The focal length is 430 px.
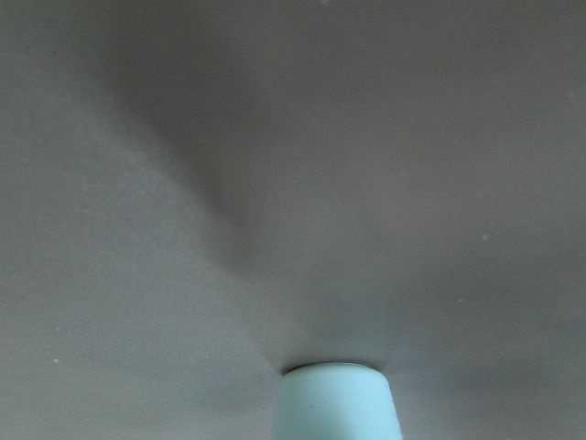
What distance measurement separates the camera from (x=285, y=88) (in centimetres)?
7.2

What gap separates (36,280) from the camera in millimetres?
129

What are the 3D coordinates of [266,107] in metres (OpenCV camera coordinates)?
(-0.005, -0.020, 0.076)

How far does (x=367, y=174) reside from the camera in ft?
0.300

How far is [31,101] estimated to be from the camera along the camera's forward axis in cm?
7.4

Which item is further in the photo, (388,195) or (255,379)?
(255,379)

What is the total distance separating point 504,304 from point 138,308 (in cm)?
13.0

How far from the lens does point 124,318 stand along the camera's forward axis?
156mm

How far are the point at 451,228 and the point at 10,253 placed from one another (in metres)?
0.118

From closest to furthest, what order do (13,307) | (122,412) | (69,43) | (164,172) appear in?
1. (69,43)
2. (164,172)
3. (13,307)
4. (122,412)

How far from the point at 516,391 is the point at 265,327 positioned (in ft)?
0.649

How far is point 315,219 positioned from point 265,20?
0.053m

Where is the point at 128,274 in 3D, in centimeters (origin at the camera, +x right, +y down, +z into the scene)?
(-4.9, 1.6, 12.7)

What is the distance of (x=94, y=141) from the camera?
0.082 meters

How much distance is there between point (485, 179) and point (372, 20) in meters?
0.048

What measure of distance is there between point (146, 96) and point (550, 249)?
113 mm

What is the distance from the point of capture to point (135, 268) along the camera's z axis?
12.4 centimetres

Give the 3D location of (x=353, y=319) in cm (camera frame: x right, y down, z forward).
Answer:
(2.3, 3.7, 16.1)

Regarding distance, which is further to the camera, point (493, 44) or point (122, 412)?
point (122, 412)

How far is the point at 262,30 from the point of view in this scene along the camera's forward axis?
0.209ft

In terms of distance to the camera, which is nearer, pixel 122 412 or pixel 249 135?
pixel 249 135

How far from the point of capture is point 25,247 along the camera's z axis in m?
0.113

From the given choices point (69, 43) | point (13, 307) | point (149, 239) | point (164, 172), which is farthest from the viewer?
point (13, 307)
